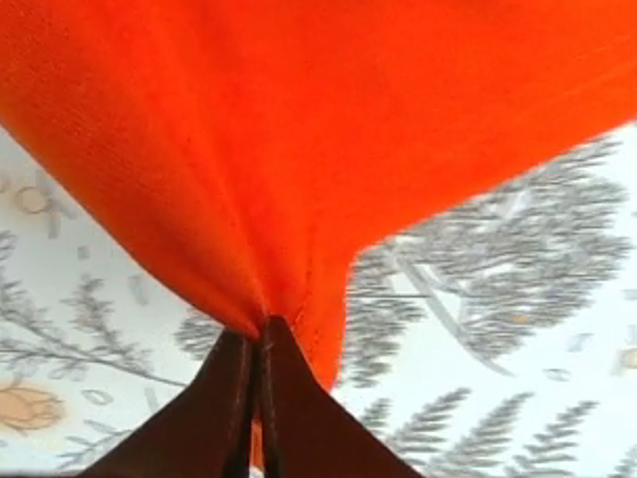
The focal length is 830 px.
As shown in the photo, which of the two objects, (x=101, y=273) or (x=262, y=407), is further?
(x=101, y=273)

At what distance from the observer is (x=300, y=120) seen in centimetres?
16.3

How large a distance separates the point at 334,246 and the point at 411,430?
7.5cm

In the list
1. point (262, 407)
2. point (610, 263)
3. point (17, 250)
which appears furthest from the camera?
point (610, 263)

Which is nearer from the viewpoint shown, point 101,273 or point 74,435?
point 101,273

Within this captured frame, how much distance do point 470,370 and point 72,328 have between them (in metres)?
0.101

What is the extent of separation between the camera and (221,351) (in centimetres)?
12.0

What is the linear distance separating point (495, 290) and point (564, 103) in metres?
0.052

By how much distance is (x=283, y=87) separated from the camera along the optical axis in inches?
6.21

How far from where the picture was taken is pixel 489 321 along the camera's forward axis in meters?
0.206

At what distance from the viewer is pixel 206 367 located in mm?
110

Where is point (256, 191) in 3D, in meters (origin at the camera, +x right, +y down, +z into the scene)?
(-0.013, -0.009, 0.165)

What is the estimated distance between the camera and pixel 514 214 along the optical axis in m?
0.185

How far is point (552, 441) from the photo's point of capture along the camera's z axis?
24.1cm

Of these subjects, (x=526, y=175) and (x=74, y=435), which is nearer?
(x=526, y=175)

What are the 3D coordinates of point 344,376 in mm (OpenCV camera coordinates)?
(6, 35, 213)

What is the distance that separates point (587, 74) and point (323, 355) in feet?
0.294

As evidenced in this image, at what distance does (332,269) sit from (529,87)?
5.7cm

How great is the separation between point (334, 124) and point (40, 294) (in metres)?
0.078

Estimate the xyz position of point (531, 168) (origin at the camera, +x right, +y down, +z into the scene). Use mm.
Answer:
(45, -15, 176)

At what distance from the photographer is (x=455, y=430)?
233mm

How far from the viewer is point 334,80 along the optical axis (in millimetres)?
159

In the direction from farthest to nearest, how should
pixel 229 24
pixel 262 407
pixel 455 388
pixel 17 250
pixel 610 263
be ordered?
pixel 455 388
pixel 610 263
pixel 17 250
pixel 229 24
pixel 262 407
